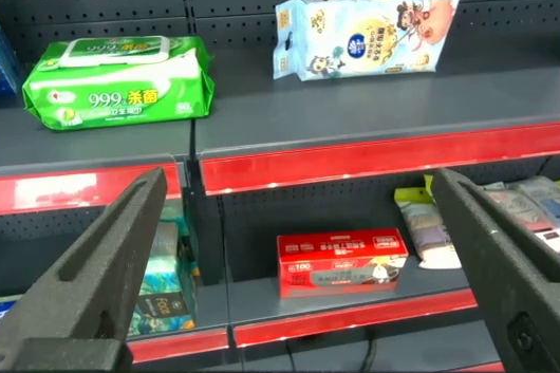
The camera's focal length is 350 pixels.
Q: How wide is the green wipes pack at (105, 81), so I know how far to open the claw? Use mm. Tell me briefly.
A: roughly 108 mm
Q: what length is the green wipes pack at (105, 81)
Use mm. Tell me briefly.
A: Approximately 193 mm.
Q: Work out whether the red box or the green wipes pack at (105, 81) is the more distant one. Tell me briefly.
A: The red box, by depth.
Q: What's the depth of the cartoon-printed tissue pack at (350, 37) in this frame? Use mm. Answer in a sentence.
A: It's 459 mm away.
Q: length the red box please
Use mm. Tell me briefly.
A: Probably 235 mm.
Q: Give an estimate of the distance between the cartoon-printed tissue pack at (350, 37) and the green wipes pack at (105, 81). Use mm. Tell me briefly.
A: Around 309 mm, point to point.
